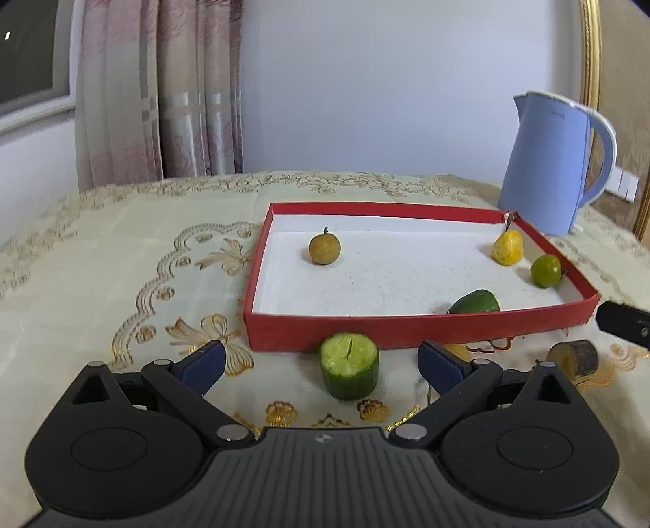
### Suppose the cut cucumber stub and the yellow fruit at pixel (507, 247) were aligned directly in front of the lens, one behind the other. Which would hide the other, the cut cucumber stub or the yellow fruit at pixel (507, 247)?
the cut cucumber stub

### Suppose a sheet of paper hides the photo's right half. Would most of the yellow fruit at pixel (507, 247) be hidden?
yes

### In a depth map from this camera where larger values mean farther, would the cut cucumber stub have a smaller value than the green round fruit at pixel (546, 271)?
yes

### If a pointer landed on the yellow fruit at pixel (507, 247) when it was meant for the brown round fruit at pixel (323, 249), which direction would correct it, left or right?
left

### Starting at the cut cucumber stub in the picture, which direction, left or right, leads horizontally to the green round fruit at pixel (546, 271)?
right

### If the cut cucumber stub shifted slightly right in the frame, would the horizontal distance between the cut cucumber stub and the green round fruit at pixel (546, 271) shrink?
yes

